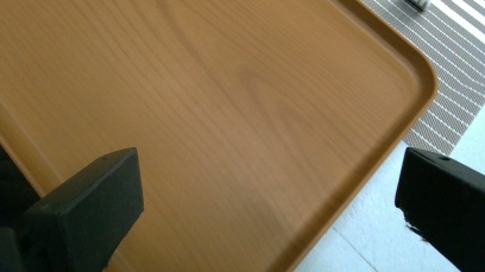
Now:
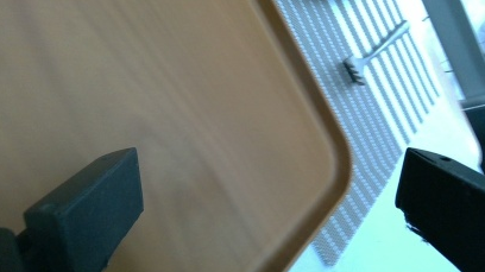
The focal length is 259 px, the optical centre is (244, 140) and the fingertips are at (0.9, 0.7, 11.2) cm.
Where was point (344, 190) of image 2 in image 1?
[430, 97]
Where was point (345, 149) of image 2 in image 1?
[426, 66]
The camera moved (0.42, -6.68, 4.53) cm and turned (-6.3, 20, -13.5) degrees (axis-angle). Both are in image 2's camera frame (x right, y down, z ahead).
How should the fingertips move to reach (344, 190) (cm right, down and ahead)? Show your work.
Same point in image 1: (430, 97)
Lens distortion: small
With the camera's turn undone = (430, 97) rotated by (6.3, -20, 13.5) degrees = (326, 105)
Shift in y = 105 - 190 = -85 px
Pixels from centre = 105 - 140 = -35 px
Depth = (focal length · move down - pixels from centre · move ahead) / shift = (259 · (-6.68) - (-35) · 4.53) / (-85) = (-1730.12 - (-158.55)) / (-85) = -1571.57 / (-85) = 18.5 cm
Right of the camera = (x - centre x) · depth / focal length = (344 - 244) · 18.5 / 259 = 7.1 cm
Down from the camera = (y - centre y) · depth / focal length = (190 - 140) · 18.5 / 259 = 3.6 cm
Offset = (right, down, depth) - fingertips = (7.1, 3.6, 18.5) - (0.9, 0.7, 11.2) = (6.2, 2.9, 7.3) cm
Between the fingers? no
